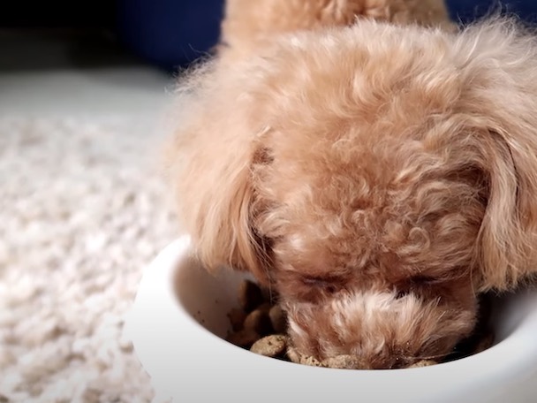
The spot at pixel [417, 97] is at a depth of 36.9 cm.
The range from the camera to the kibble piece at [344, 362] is 35.4 cm.
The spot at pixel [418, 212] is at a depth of 36.0 cm.
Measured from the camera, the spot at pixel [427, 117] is 36.7 cm away.
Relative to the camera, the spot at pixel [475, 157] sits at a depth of 37.3 cm.
